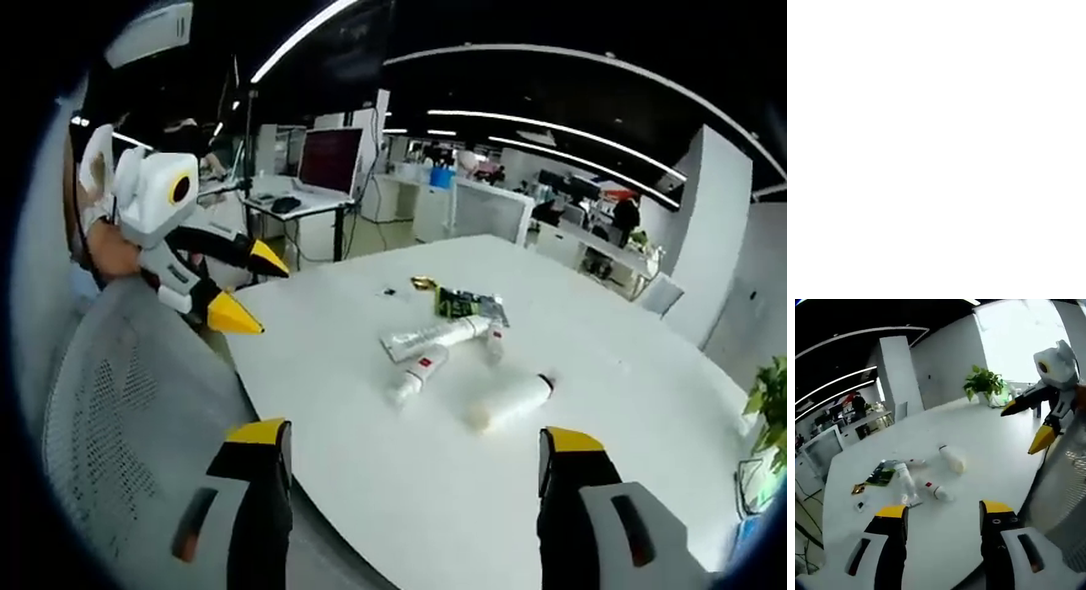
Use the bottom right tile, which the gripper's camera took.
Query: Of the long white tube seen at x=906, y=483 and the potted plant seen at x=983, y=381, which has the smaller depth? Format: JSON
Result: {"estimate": "long white tube"}
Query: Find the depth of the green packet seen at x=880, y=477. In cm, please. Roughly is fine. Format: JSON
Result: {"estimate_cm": 44}
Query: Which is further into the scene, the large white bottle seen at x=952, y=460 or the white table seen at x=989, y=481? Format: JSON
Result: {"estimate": "large white bottle"}
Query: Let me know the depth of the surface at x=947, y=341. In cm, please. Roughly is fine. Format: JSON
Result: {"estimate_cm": 232}
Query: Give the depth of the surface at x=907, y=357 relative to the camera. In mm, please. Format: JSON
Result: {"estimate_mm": 2512}
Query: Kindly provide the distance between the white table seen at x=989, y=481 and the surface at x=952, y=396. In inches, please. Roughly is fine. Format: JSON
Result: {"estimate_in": 119}
